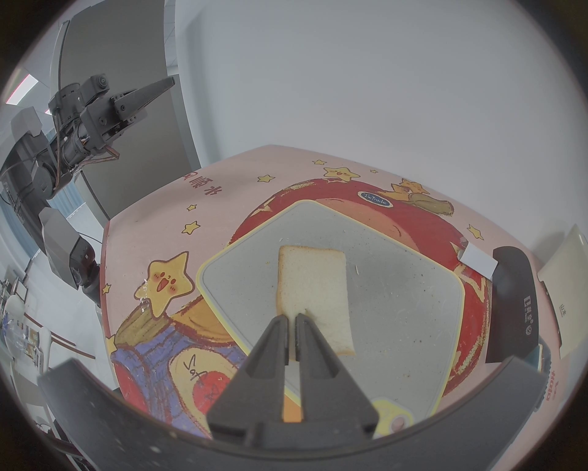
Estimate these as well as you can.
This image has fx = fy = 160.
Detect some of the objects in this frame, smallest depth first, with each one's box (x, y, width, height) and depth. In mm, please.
white bread slice: [277, 246, 78, 114]; 102 mm
gray cutting board: [197, 200, 267, 221]; 125 mm

